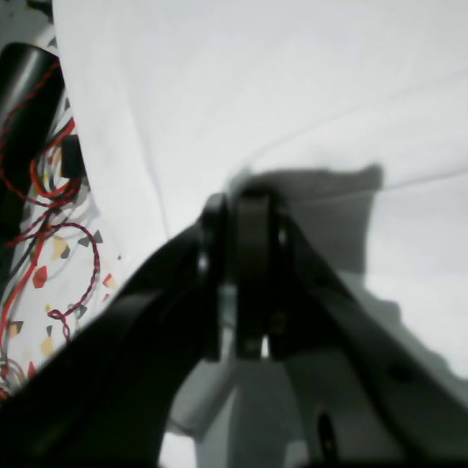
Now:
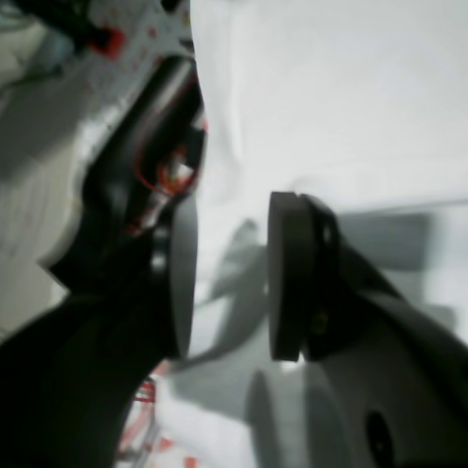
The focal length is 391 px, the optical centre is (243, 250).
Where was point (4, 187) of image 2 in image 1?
out of view
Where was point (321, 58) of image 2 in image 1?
[168, 36]
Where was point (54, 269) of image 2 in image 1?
out of view
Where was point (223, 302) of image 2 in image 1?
hidden
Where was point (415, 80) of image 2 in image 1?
[257, 53]
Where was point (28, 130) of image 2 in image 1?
out of view
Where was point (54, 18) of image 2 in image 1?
out of view
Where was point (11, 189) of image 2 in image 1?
out of view
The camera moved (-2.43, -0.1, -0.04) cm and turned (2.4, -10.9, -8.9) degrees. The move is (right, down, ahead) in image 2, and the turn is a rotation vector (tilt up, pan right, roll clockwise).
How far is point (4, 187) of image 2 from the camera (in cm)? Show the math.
Same point in image 1: out of view, so can't triangulate
Depth by eye ≈ 46.5 cm
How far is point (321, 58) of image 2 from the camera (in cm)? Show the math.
Same point in image 1: (168, 36)
Lens distortion: small
Without the rotation = (168, 36) rotated by (-2.4, 10.9, 8.9) degrees = (275, 56)
Disparity in x = 275 - 321 = -46 px
Pixels from centre = 275 - 243 = 32 px
Depth = (focal length × move right - pixels from centre × move ahead) / disparity = (391 × (-2.43) - 32 × (-0.04)) / (-46) = (-950.13 - (-1.28)) / (-46) = -948.85 / (-46) = 20.6 cm
